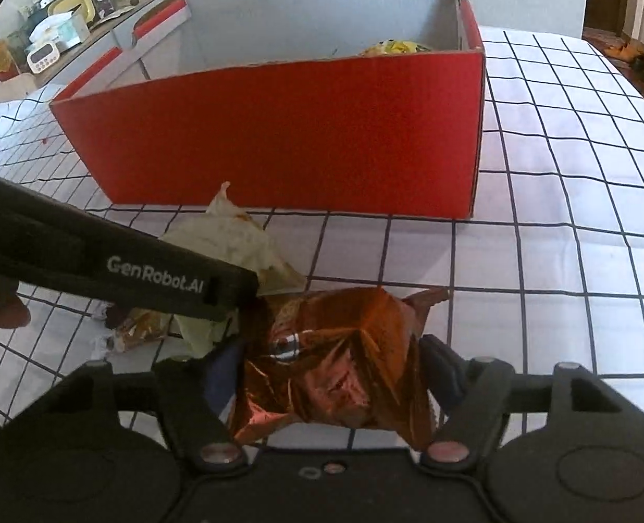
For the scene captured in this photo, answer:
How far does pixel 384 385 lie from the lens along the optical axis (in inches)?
4.42

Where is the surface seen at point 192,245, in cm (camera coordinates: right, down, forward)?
(-6.3, -0.7, 18.1)

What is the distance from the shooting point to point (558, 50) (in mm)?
336

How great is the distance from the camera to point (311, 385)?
117 millimetres

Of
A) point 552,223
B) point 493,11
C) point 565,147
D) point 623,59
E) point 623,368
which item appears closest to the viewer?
point 623,368

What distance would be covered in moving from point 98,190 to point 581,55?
1.749 ft

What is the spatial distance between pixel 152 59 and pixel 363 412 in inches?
13.50

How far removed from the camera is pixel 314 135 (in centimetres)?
18.7

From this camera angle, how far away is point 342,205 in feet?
0.762

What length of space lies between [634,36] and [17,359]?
324.4cm

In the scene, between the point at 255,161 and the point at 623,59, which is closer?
the point at 255,161

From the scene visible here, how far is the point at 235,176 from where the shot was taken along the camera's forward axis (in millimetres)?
231

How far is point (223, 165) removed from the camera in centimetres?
22.4

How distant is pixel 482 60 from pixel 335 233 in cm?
12.9

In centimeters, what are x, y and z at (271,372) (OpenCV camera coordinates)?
(-1.6, 3.5, 12.0)

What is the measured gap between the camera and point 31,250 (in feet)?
0.229

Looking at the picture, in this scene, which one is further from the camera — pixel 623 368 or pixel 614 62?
pixel 614 62
